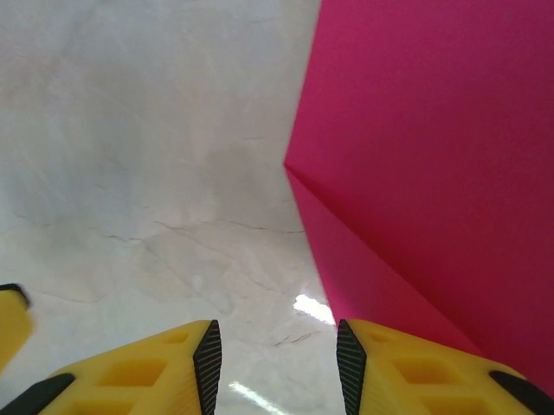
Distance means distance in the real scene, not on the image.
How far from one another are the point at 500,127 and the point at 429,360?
2.39 inches

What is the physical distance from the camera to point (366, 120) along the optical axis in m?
0.104

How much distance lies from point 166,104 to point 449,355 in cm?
13.8

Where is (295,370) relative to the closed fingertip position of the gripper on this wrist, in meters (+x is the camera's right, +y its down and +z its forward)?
(0.007, 0.028, 0.039)

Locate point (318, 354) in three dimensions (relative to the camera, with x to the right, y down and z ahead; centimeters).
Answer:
(1.7, 5.4, 12.6)

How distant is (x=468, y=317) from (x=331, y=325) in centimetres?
4.4

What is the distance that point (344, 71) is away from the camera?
10.5 centimetres

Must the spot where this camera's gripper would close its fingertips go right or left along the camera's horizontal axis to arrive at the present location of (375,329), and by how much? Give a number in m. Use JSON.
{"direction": "right", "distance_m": 0.023}

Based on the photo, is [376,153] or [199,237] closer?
[376,153]

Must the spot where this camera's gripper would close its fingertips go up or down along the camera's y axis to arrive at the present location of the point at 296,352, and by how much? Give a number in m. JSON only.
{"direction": "down", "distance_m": 0.020}

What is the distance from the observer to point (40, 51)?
0.195 m

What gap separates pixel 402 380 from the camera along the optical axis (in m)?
0.060

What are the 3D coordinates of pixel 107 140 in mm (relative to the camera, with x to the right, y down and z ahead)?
(-85, -35, 174)

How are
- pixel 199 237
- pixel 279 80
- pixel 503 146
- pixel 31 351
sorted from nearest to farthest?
pixel 503 146 < pixel 279 80 < pixel 199 237 < pixel 31 351

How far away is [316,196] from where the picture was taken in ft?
0.384

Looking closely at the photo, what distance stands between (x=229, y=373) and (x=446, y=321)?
3.77 inches

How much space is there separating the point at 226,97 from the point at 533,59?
95 millimetres

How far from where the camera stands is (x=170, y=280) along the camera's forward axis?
163 millimetres

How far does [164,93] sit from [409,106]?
103mm

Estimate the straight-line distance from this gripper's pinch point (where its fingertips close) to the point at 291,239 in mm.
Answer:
40

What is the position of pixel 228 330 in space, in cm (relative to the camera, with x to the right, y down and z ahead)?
(-1.9, 5.3, 14.7)

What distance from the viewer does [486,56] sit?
8.5cm

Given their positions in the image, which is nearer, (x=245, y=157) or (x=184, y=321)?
(x=245, y=157)

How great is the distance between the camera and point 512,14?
0.268ft

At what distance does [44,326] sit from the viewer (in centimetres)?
24.0

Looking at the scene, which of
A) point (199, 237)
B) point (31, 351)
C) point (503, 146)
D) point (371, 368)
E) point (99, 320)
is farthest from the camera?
point (31, 351)

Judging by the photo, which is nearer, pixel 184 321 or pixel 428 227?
pixel 428 227
